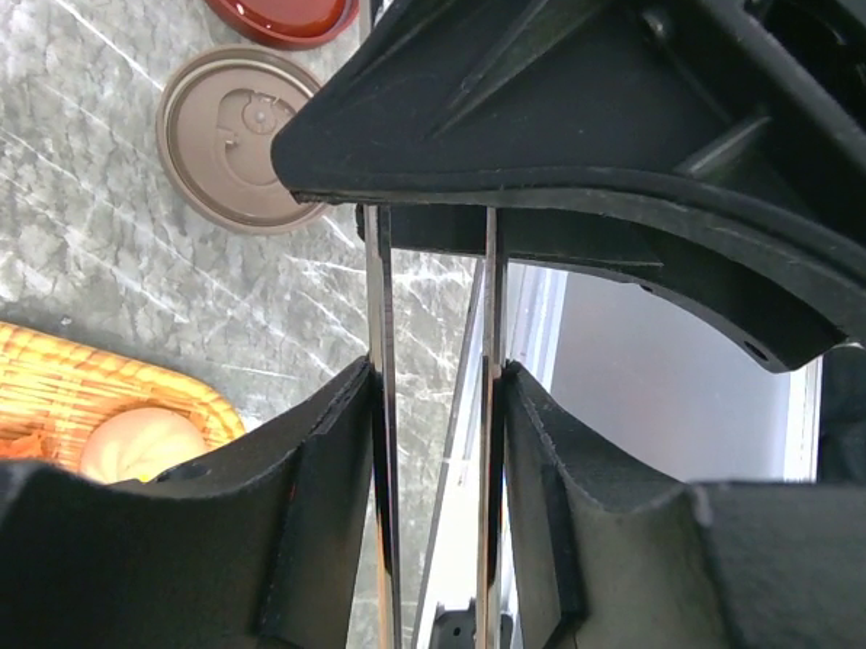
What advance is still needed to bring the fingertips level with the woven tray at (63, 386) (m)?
The fingertips would draw level with the woven tray at (63, 386) after a forward move of 0.066 meters.
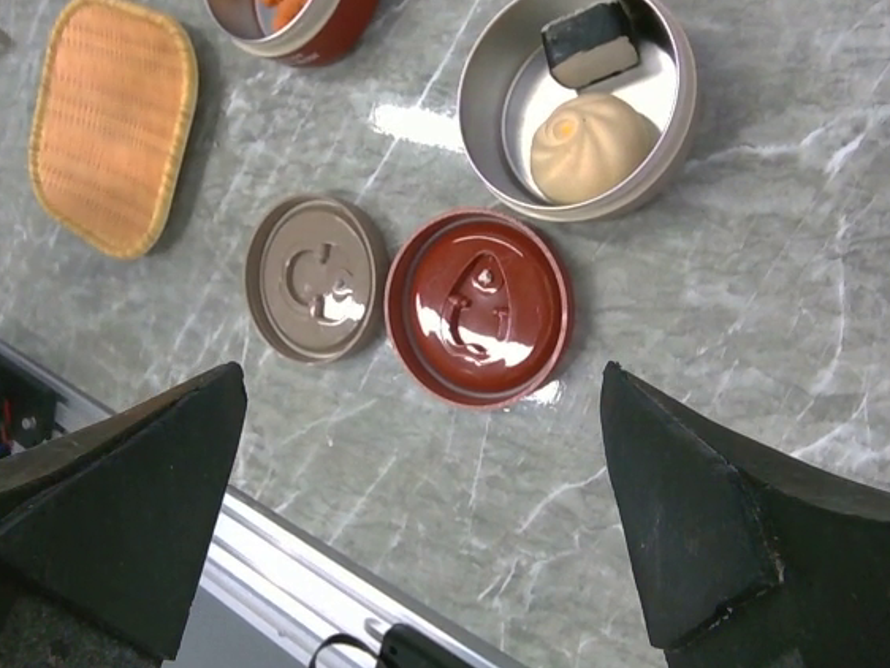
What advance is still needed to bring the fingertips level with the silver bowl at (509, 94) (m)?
The fingertips would draw level with the silver bowl at (509, 94) after a forward move of 0.235 meters.
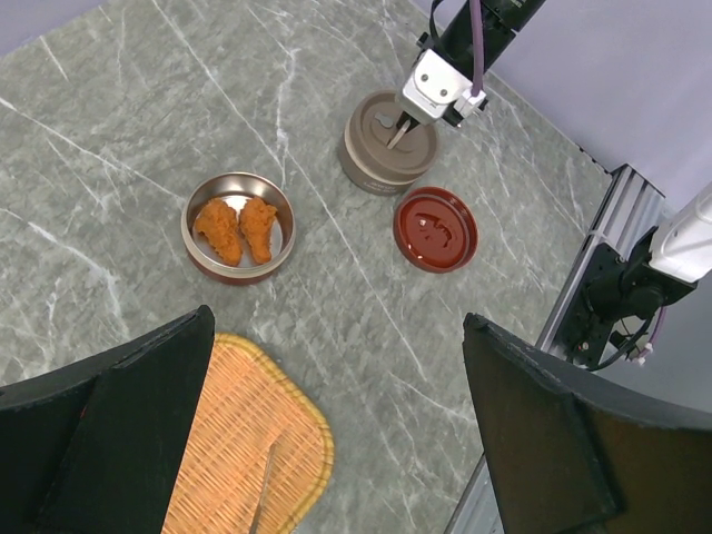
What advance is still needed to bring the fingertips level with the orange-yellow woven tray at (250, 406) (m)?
The fingertips would draw level with the orange-yellow woven tray at (250, 406) after a forward move of 0.087 meters.
